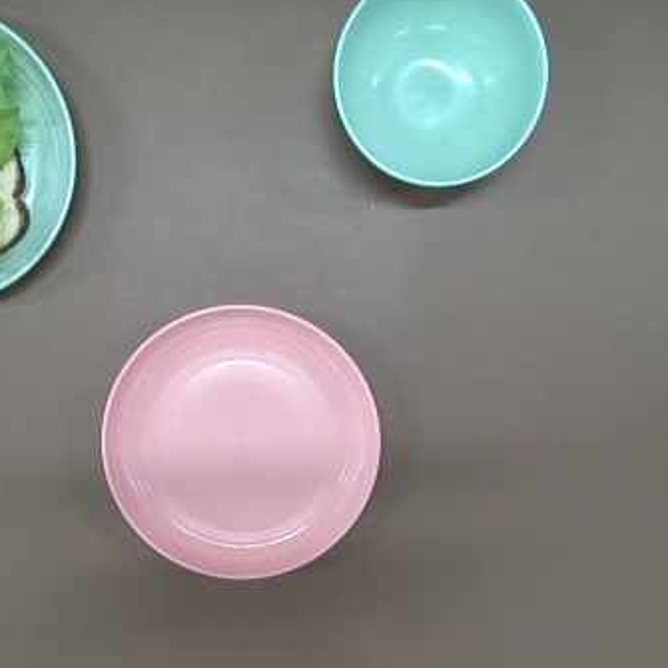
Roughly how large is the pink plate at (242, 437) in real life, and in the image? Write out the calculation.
True span ≈ 19.9 cm
Opposite edges: (102, 441), (379, 441)
Span in pixels = 379 - 102 = 277 px
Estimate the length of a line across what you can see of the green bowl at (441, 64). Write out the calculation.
True span ≈ 13.8 cm
Opposite edges: (334, 73), (547, 73)
Span in pixels = 547 - 334 = 213 px
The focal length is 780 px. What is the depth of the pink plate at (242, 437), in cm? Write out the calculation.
Distance from the camera = focal length · true span / span in pixels = 780 · 19.9 / 277 = 56.0 cm
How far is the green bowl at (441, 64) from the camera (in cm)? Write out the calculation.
Distance from the camera = focal length · true span / span in pixels = 780 · 13.8 / 213 = 50.5 cm
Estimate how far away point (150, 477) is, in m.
0.574
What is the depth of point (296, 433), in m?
0.570
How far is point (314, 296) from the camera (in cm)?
55.8
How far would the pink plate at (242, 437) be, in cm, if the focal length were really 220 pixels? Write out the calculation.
Distance from the camera = focal length · true span / span in pixels = 220 · 19.9 / 277 = 15.8 cm
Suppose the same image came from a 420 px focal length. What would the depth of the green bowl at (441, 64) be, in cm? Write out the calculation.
Distance from the camera = focal length · true span / span in pixels = 420 · 13.8 / 213 = 27.2 cm
